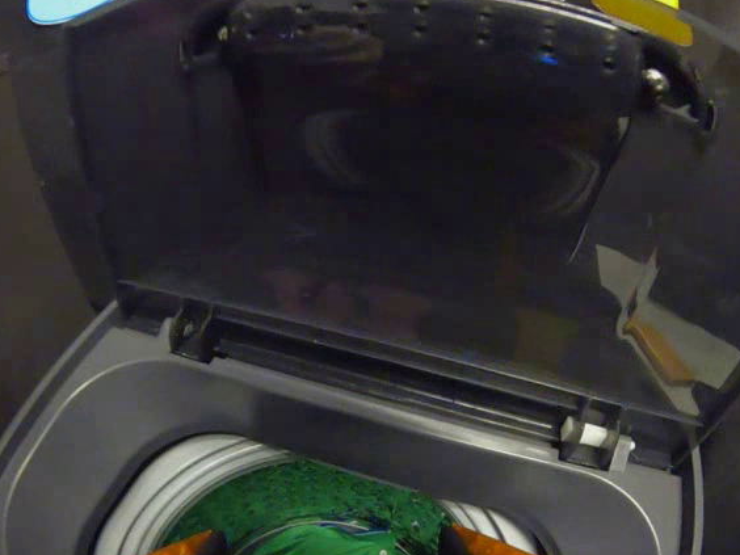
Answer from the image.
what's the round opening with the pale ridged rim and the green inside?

a washing machine drum

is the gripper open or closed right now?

the gripper is open, with its two orange fingertips well apart.

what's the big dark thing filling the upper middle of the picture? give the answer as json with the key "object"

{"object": "raised lid"}

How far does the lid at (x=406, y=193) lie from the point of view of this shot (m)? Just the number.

0.189

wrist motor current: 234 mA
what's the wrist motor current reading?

234 mA

